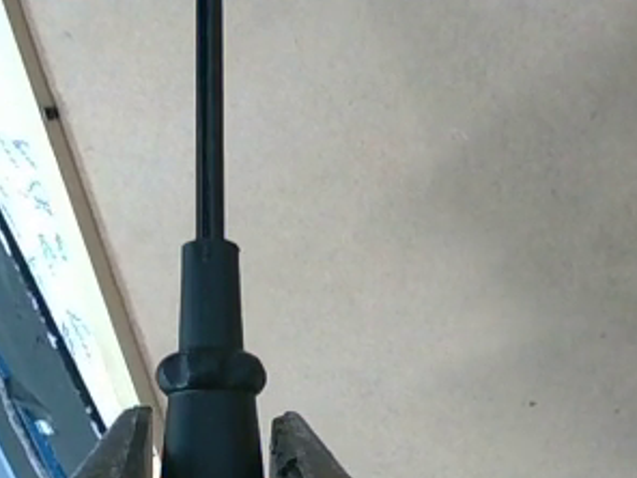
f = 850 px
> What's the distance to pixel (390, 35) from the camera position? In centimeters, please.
about 16.7 centimetres
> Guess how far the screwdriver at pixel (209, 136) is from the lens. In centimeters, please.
about 13.8 centimetres
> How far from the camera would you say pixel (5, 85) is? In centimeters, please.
about 29.4 centimetres
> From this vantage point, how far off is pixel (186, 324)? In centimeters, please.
about 12.3 centimetres
